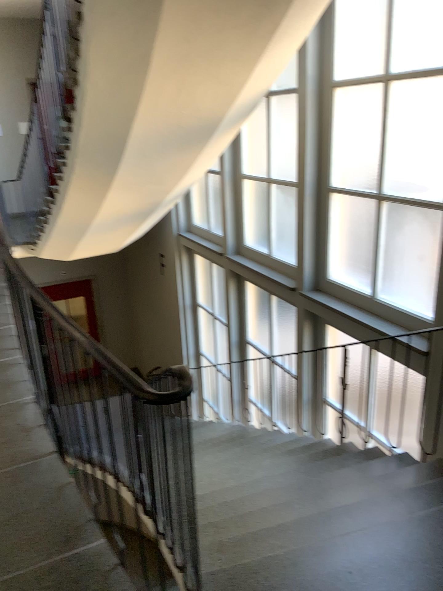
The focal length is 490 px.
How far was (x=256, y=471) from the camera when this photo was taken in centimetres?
348

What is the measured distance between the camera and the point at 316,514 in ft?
7.61

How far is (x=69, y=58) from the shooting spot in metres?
3.64

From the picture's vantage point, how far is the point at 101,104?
3.67 metres

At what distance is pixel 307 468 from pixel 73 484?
1645 mm

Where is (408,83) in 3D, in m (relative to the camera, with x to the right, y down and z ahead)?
(1.31, -1.43, 3.42)

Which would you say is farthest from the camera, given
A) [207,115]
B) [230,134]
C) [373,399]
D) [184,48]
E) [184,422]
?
[230,134]

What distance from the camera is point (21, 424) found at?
110 inches

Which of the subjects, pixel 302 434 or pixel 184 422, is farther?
pixel 302 434

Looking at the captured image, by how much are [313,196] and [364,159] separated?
0.63 m

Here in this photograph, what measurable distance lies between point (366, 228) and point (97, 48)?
2421 millimetres

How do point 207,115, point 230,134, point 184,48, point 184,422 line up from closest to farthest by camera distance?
point 184,422, point 184,48, point 207,115, point 230,134

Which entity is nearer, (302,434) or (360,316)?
(360,316)

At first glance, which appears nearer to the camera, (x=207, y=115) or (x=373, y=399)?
(x=373, y=399)

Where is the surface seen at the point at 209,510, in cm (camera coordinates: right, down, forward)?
(-6, 124, 276)

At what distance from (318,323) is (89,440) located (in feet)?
9.97

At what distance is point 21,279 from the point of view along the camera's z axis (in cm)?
296

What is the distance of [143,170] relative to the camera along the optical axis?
4.82 m

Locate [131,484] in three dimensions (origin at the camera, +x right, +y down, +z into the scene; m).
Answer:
(-0.36, 0.80, 2.01)

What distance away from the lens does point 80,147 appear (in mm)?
4297

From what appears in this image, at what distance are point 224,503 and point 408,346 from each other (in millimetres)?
1757

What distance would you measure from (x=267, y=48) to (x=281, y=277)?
7.18 ft

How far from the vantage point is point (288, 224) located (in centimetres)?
461
